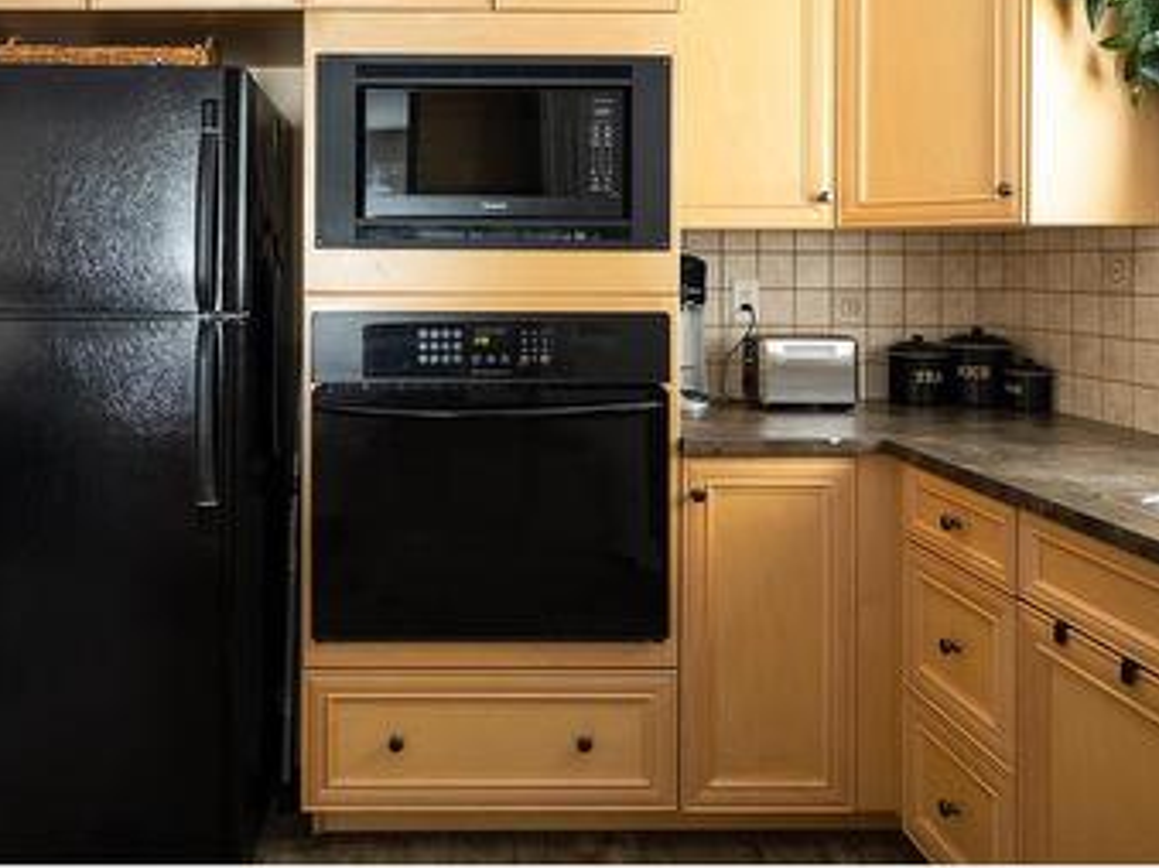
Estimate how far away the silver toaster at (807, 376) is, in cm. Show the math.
Endpoints: (740, 369), (859, 370)
Real size ≈ 27.0 cm
Size in the image = √((859 − 740)² + (370 − 369)²) = 119 px
Focal length ≈ 1180 px
Distance = focal length × real size / size in the image = 1180 × 27.0 / 119 = 267.7 cm
